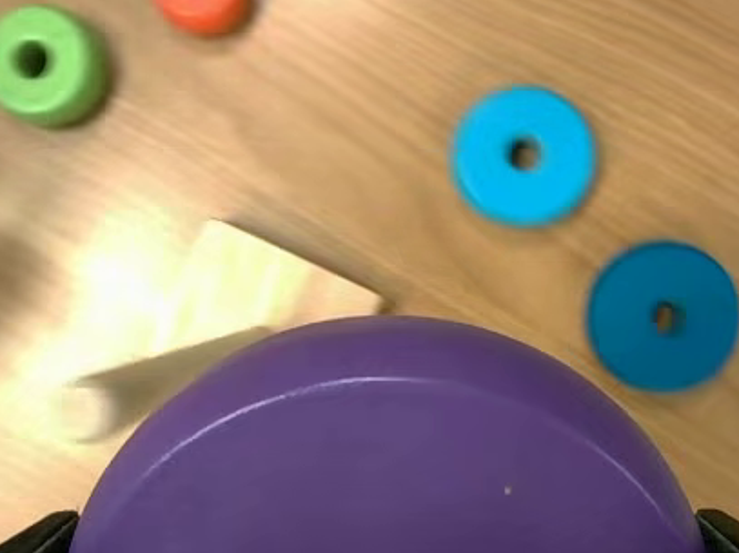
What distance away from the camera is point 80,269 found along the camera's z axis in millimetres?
331

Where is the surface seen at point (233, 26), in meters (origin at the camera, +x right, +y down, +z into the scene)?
(-0.062, -0.114, 0.326)

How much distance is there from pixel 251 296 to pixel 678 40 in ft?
0.74

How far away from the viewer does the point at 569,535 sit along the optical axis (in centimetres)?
7.4

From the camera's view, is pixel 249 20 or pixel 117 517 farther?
pixel 249 20

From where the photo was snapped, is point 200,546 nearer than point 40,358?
Yes

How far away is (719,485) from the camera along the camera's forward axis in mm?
317

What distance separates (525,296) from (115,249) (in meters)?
0.19

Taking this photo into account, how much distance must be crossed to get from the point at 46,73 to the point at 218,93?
0.265 ft

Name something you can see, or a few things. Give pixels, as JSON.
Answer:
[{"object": "purple ring", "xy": [396, 494]}, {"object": "dark blue ring", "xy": [663, 318]}]

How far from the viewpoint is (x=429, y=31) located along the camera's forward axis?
32.7 cm

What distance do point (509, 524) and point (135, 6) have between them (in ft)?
1.07

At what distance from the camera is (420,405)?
0.237 feet

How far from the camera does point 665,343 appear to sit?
300 mm

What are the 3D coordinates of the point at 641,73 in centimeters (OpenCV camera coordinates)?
(12.5, -9.3, 32.2)

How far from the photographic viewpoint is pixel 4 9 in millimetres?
335

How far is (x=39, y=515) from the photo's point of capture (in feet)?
1.08

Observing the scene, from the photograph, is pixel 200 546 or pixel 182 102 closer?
pixel 200 546
